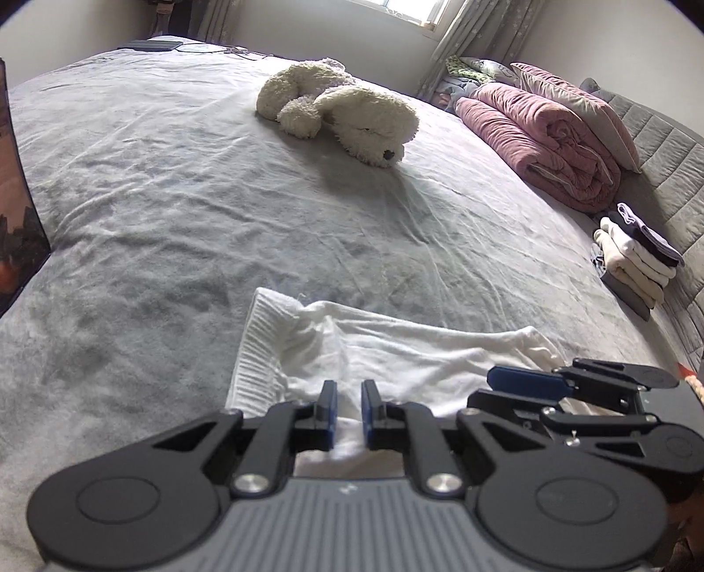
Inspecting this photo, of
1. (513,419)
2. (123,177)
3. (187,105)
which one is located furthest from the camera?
(187,105)

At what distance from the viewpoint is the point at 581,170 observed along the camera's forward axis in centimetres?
85.9

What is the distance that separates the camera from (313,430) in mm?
96

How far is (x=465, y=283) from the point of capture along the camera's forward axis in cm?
31.2

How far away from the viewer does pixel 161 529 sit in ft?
0.135

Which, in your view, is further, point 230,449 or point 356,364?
point 356,364

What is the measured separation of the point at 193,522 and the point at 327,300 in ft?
0.612

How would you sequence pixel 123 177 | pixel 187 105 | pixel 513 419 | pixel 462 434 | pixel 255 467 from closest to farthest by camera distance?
pixel 255 467, pixel 462 434, pixel 513 419, pixel 123 177, pixel 187 105

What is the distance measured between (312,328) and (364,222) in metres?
0.166

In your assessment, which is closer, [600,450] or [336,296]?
[600,450]

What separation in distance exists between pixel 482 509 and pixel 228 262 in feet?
0.689

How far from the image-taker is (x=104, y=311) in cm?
15.6

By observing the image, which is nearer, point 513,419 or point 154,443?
point 154,443

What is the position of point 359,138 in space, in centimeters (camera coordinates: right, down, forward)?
(1.8, -23.8, 41.5)

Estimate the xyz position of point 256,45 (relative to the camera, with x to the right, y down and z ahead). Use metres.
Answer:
(-0.639, -1.869, 1.703)

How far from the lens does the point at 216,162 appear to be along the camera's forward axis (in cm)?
30.1

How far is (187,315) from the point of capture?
0.179 meters

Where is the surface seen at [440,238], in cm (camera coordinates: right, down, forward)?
(10.7, -8.2, 36.0)

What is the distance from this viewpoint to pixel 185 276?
194 mm

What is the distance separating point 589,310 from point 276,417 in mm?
511

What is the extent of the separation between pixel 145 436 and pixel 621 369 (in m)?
0.289

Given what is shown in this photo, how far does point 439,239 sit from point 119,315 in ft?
1.047

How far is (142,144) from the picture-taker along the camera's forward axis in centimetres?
28.6
